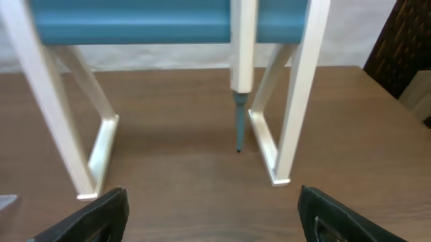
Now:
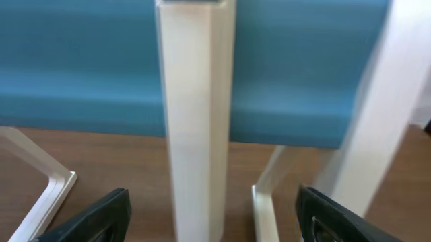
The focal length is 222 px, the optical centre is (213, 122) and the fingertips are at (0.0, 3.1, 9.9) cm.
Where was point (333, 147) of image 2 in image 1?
[297, 42]
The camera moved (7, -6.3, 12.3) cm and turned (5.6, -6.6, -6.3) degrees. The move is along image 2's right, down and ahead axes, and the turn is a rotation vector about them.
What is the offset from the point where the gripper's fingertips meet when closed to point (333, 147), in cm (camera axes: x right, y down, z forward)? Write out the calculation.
Same point in image 1: (297, 42)
Lens distortion: small
With the camera's turn undone = (297, 42) rotated by (-5.6, 6.6, 6.3) degrees = (332, 73)
Shift in y = 73 - 147 = -74 px
Pixels from centre = 73 - 122 = -49 px
Depth = (focal length × move down - pixels from centre × move ahead) / shift = (222 × (-6.3) - (-49) × 12.3) / (-74) = (-1398.6 - (-602.7)) / (-74) = -795.9 / (-74) = 10.8 cm
Right of the camera = (x - centre x) × depth / focal length = (333 - 213) × 10.8 / 222 = 5.8 cm
Down from the camera = (y - centre y) × depth / focal length = (147 - 122) × 10.8 / 222 = 1.2 cm
From the fingertips = (right, down, depth) - fingertips = (5.8, 1.2, 10.8) - (0.0, 3.1, 9.9) = (5.8, -1.9, 0.9) cm
Would the fingertips close on that exact spot? no
